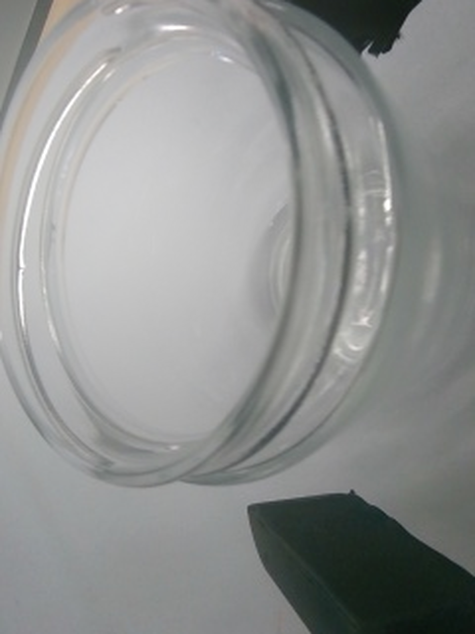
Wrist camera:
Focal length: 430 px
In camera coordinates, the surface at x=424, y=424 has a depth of 0.138 m.
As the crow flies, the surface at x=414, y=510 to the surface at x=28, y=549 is 0.269 m.
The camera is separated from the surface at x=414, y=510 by 0.140 m.
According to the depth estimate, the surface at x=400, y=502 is 0.143 m from the camera.
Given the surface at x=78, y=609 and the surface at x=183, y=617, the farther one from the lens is the surface at x=78, y=609.
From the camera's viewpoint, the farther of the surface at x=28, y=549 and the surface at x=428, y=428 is the surface at x=28, y=549.
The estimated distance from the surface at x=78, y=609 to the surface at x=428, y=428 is 0.245 m.
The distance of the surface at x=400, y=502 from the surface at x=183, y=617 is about 0.133 m.
